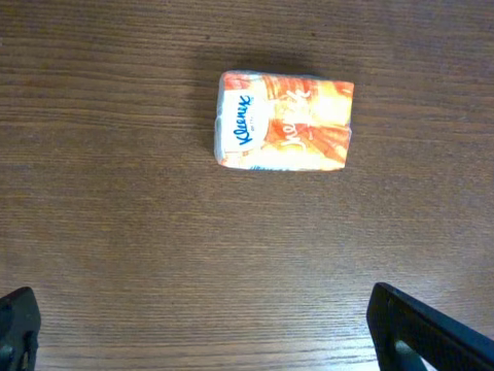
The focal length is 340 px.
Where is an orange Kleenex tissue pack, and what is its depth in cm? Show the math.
Pixel: (283, 130)
Endpoints: (217, 117), (349, 128)
Span in the image = √((349 − 217)² + (128 − 117)²) = 132 px
Physical span ≈ 7.7 cm
Distance from the camera = focal length × physical span / span in the image = 340 × 7.7 / 132 = 19.8 cm
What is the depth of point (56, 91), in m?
0.204
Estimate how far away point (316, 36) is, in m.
0.210
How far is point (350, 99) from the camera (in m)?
0.188
